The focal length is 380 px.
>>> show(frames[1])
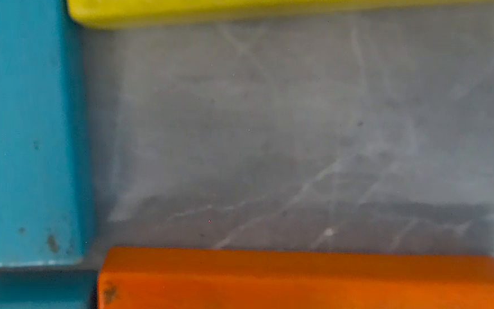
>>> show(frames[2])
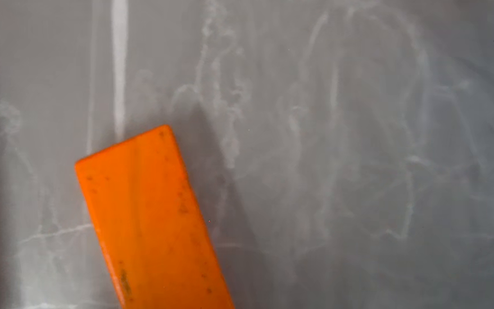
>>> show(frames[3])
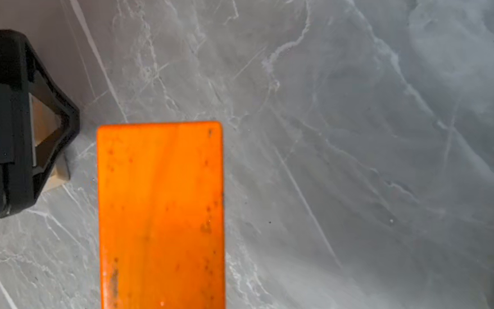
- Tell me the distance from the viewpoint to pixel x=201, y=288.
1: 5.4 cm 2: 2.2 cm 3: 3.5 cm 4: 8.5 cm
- 4: 8.5 cm
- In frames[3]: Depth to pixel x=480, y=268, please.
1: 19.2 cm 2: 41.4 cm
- 1: 19.2 cm
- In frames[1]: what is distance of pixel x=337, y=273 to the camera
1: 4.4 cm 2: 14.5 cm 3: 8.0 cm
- 3: 8.0 cm
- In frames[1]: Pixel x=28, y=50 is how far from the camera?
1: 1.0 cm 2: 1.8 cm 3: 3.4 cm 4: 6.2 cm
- 4: 6.2 cm
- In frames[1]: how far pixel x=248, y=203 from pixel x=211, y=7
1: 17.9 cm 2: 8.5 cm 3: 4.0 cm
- 3: 4.0 cm
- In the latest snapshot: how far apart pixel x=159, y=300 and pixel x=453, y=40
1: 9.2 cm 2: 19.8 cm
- 2: 19.8 cm
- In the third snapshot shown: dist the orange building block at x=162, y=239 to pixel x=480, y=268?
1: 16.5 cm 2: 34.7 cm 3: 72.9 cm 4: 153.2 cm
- 1: 16.5 cm
